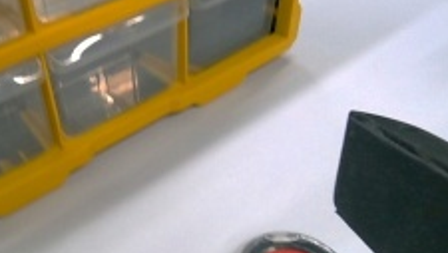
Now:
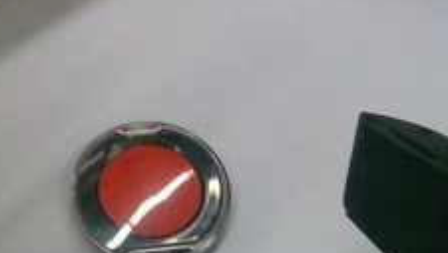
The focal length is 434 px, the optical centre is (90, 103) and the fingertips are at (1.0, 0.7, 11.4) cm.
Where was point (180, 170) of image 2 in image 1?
out of view
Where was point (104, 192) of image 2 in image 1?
out of view
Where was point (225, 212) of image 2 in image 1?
out of view
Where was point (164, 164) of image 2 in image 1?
out of view
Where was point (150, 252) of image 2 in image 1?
out of view
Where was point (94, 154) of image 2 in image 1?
[251, 252]
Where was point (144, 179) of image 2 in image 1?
out of view
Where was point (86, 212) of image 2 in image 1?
out of view
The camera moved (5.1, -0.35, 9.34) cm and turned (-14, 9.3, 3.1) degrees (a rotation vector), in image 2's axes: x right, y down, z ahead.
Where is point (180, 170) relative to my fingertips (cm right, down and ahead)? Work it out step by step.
In image 1: out of view, so can't triangulate
Depth ≈ 17.4 cm
Right of the camera = (x - centre x) * depth / focal length = (180 - 90) * 17.4 / 434 = 3.6 cm
Down from the camera = (y - centre y) * depth / focal length = (170 - 103) * 17.4 / 434 = 2.7 cm
From the fingertips = (right, down, depth) - fingertips = (3.6, 2.7, 17.4) - (1.0, 0.7, 11.4) = (2.6, 2.0, 6.0) cm
Would closing now pinch that exact spot? no
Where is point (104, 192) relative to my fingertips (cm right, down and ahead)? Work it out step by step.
In image 1: out of view, so can't triangulate
Depth ≈ 17.0 cm
Right of the camera = (x - centre x) * depth / focal length = (104 - 90) * 17.0 / 434 = 0.5 cm
Down from the camera = (y - centre y) * depth / focal length = (192 - 103) * 17.0 / 434 = 3.5 cm
From the fingertips = (right, down, depth) - fingertips = (0.5, 3.5, 17.0) - (1.0, 0.7, 11.4) = (-0.5, 2.8, 5.6) cm
Would closing now pinch that exact spot? no
